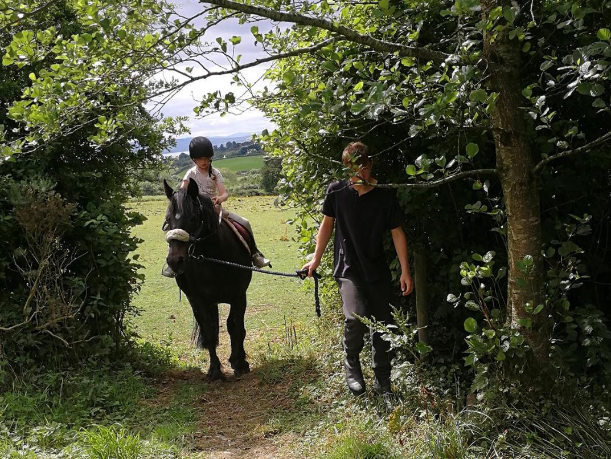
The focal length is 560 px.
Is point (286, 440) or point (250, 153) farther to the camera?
point (250, 153)

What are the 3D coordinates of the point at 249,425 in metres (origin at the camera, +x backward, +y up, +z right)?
(-5.24, -1.84, -0.53)

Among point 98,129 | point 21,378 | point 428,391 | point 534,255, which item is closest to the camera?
point 534,255

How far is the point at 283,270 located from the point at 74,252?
793 centimetres

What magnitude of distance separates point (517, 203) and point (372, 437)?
6.46ft

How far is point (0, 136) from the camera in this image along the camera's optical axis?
12.6ft

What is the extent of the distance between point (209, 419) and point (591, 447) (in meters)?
3.39

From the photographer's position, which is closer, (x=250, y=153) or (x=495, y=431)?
(x=495, y=431)

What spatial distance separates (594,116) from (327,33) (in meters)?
2.26

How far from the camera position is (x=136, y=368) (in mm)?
6665

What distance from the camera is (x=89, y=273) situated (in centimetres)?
621

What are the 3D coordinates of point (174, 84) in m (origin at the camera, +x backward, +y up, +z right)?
(-3.65, 0.96, -0.87)

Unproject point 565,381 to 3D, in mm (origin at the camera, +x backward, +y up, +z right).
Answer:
(-3836, -1027, 1751)

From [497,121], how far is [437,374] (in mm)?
2467

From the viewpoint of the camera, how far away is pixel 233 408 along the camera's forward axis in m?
5.78

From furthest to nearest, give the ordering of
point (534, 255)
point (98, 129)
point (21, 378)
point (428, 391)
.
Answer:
point (98, 129)
point (21, 378)
point (428, 391)
point (534, 255)

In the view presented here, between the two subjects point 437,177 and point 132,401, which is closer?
point 437,177

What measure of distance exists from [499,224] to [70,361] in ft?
15.1

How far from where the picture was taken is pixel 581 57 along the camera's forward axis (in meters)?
3.03

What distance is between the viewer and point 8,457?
12.6ft

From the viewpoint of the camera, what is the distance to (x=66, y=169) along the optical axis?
662 cm

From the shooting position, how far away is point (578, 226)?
387 cm

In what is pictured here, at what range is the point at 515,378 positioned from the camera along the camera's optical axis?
3.84 metres
